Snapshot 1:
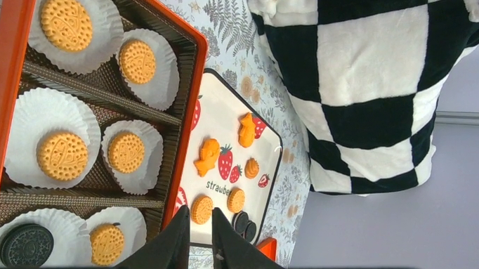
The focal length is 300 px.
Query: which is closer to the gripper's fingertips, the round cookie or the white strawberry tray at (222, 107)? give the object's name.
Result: round cookie
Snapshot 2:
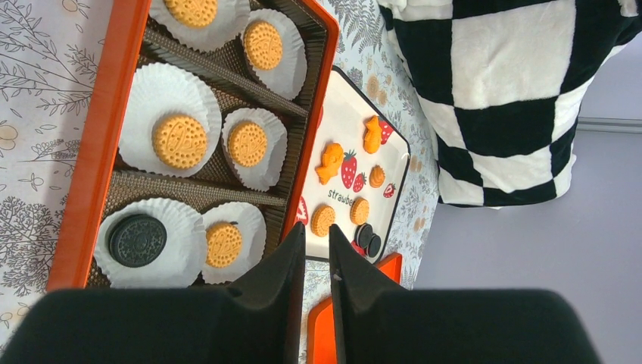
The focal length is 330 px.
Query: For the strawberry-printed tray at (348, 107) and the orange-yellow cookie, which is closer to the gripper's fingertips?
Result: orange-yellow cookie
